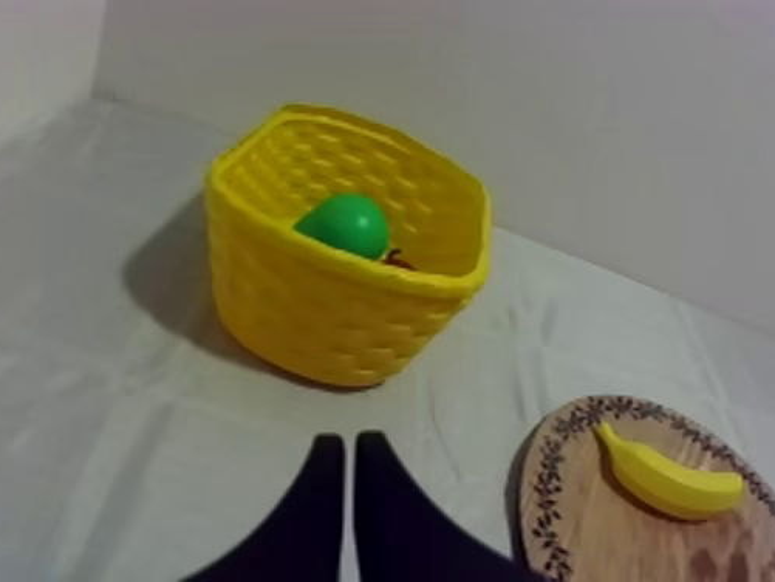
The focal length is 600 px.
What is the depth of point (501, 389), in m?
0.443
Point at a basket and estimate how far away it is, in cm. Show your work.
Location: (333, 311)
Endpoints: (210, 175), (452, 314)
Size in pixels = √((452 - 210)² + (314 - 175)²) = 279 px
True size ≈ 16.4 cm
Depth = focal length × true size / size in pixels = 600 × 16.4 / 279 = 35.3 cm
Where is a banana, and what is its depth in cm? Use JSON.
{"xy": [690, 494], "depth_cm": 36.6}
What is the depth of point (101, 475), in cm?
29.2
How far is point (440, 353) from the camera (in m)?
0.459
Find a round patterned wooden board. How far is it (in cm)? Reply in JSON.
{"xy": [597, 537], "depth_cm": 34.0}
